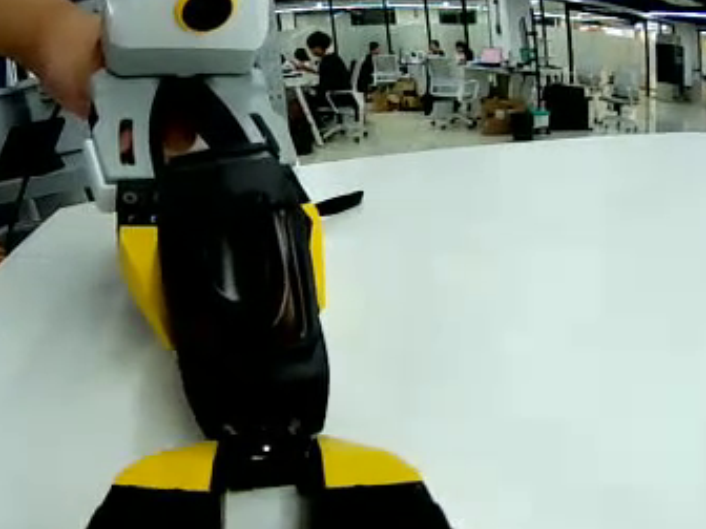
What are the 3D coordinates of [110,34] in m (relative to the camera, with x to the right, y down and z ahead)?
(-0.099, -0.097, 0.148)

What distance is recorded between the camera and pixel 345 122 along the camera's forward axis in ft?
14.358

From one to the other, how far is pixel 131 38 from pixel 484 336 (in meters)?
0.195

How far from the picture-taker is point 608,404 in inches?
5.36

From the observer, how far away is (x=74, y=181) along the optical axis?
807mm

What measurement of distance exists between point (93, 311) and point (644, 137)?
2.483ft

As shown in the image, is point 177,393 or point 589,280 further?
point 589,280

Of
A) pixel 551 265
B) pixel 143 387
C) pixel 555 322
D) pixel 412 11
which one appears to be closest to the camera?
pixel 143 387

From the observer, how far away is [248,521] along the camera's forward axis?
4.17 inches

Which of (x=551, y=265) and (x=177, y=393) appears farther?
(x=551, y=265)

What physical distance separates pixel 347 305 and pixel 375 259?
52 millimetres

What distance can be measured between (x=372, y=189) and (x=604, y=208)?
0.198 metres

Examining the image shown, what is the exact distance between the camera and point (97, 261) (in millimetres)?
271

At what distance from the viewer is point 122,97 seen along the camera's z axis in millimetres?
172

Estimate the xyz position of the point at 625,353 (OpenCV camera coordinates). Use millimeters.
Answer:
(116, 39, 160)

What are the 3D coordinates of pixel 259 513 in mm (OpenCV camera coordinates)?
(-23, 70, 109)

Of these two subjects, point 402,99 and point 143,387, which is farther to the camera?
point 402,99

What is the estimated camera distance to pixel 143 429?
136mm

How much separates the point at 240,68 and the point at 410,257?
14.0 centimetres

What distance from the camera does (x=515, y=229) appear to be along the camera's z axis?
285 mm

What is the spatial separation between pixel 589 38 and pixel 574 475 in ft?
19.229

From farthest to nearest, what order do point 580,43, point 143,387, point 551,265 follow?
point 580,43 > point 551,265 > point 143,387

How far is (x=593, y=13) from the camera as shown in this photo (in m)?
4.823
